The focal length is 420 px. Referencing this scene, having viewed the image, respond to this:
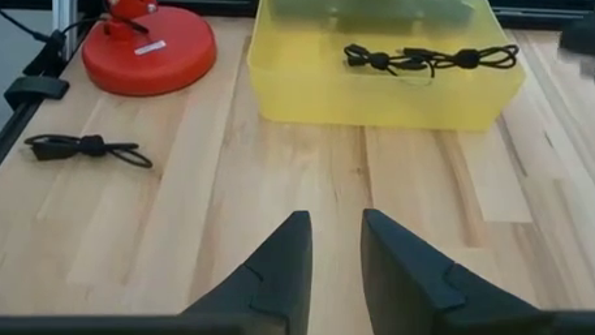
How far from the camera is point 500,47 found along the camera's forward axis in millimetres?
408

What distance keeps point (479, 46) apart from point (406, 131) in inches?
5.44

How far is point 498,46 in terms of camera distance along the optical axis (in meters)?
0.420

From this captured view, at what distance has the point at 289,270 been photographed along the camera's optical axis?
0.236 feet

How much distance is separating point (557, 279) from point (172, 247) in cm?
29.5

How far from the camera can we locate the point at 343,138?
41.0cm

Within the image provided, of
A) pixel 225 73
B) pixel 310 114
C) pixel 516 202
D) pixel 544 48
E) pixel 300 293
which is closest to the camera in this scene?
pixel 300 293

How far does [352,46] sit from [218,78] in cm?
15.8

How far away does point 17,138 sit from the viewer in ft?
1.311

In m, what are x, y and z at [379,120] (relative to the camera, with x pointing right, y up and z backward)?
(0.081, 0.046, -0.415)

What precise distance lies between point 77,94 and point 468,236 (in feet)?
1.333

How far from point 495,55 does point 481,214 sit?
0.542 feet

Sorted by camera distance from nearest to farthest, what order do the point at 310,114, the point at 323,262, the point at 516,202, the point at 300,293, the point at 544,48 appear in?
the point at 300,293, the point at 323,262, the point at 516,202, the point at 310,114, the point at 544,48

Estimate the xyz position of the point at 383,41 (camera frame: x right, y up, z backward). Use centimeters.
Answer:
(10.6, 15.5, -51.5)

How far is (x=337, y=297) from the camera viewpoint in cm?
30.7

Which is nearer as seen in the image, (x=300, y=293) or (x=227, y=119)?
(x=300, y=293)

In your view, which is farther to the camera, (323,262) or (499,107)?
(499,107)

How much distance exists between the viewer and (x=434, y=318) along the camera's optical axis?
0.065m

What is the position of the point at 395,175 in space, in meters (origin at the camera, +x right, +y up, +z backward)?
(0.088, -0.007, -0.382)

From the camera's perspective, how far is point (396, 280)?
8.0cm

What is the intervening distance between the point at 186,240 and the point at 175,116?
14.6 cm

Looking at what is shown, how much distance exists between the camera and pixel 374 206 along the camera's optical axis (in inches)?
14.14

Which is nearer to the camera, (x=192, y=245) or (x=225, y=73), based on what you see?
(x=192, y=245)
